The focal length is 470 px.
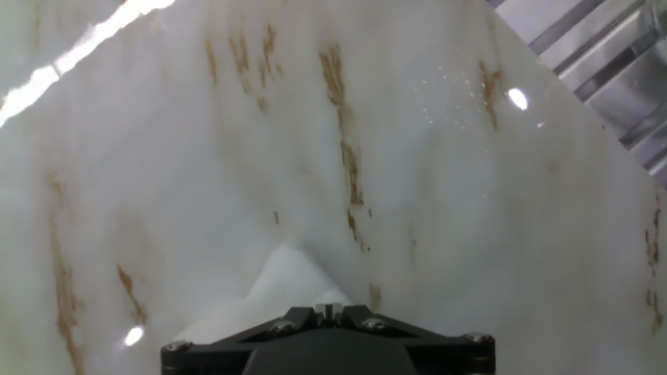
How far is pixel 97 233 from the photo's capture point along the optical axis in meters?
0.294

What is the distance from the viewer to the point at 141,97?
11.60 inches

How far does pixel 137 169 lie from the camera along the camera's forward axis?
0.964 ft

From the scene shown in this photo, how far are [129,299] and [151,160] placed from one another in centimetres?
8.7

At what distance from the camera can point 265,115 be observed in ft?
0.957

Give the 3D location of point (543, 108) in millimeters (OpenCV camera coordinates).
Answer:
(125, -45, 285)

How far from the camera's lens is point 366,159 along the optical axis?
0.946 ft

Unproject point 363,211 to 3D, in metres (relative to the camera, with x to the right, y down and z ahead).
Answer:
(0.016, 0.018, 0.288)

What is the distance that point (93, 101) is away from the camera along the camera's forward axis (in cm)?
29.6

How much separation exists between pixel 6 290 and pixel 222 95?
0.183 metres

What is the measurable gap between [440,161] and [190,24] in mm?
177

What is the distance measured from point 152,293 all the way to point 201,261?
0.118 ft

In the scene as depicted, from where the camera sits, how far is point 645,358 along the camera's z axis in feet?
0.911

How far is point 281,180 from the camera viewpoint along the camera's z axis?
0.290 meters

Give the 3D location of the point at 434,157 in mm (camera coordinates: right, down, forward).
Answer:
(59, -16, 287)

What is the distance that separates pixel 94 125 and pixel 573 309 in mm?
313

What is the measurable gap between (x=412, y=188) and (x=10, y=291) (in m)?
0.259

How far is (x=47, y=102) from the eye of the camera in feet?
0.974
